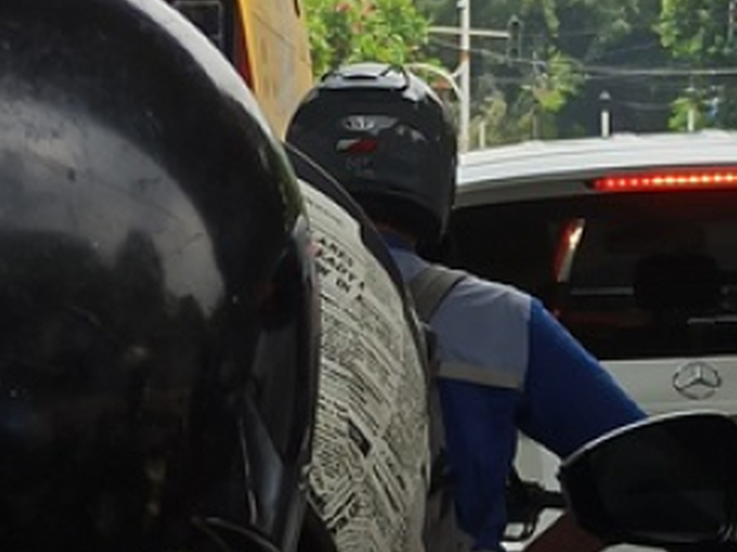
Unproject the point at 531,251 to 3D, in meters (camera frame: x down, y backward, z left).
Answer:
(-0.06, -8.17, -0.38)

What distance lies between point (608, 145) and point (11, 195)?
6.84 m

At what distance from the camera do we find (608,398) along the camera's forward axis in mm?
5100

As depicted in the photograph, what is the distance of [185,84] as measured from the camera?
172 centimetres

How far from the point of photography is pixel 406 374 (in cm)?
228

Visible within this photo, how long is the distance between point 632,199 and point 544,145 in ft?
1.82

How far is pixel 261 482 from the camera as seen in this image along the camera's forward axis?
1.75 metres

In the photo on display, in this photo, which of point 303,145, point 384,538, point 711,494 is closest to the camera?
point 384,538

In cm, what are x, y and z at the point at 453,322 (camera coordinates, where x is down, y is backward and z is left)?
(7, -507, -12)

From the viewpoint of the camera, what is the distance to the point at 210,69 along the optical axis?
1.75 m

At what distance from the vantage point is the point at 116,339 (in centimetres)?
164

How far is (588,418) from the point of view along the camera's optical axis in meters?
5.09

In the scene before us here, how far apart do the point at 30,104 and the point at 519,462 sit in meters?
6.24

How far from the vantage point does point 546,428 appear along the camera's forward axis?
5.08m

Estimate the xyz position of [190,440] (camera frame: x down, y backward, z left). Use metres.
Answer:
(0.08, -1.68, 0.08)

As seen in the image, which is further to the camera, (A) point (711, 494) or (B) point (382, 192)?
(B) point (382, 192)

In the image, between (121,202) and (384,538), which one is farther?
(384,538)

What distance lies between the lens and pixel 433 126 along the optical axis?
4988 mm

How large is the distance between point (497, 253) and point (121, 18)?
21.0 ft

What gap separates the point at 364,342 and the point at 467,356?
9.28 feet

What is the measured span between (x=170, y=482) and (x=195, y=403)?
0.13ft

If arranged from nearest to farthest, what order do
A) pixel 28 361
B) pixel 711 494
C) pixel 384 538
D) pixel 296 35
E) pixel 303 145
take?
pixel 28 361 → pixel 384 538 → pixel 711 494 → pixel 303 145 → pixel 296 35
